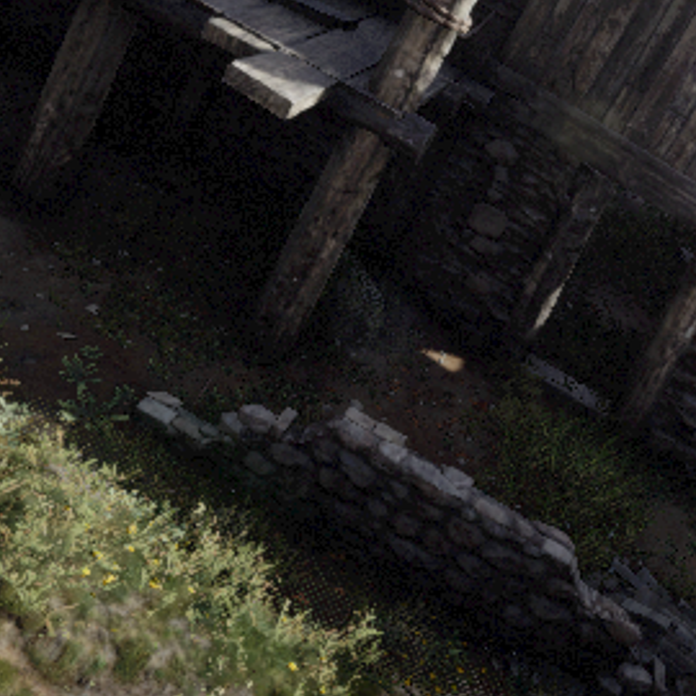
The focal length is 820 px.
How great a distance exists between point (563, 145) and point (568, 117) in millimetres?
287

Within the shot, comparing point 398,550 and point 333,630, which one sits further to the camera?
point 398,550

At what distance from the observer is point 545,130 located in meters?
7.75

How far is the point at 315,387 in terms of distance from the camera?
7.15 m

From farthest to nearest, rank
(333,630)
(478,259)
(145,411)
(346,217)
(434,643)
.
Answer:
(478,259) → (346,217) → (145,411) → (434,643) → (333,630)

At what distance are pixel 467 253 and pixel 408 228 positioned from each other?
0.69 m

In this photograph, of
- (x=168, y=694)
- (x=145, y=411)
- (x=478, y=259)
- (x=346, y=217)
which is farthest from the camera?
(x=478, y=259)

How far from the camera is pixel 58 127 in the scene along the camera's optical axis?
6.99 m

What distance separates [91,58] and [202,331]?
233 centimetres

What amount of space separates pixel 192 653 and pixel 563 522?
3395mm

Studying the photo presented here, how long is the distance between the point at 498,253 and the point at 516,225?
1.16ft

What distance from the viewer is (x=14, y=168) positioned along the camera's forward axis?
7.27 meters

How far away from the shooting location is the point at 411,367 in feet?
26.2

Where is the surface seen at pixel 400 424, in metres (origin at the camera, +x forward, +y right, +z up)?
(7.27, 0.50, -0.60)

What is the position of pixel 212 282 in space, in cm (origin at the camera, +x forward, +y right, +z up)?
(768, -114, 64)

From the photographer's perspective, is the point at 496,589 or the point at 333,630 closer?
the point at 333,630

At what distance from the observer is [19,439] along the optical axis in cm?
547

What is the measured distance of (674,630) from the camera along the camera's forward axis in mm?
6285

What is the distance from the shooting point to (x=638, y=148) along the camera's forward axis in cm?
751

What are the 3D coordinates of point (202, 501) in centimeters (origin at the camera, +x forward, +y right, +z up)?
(563, -85, -90)

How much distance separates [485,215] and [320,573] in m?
4.09

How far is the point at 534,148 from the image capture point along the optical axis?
7.90 metres

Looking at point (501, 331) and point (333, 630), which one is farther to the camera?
point (501, 331)
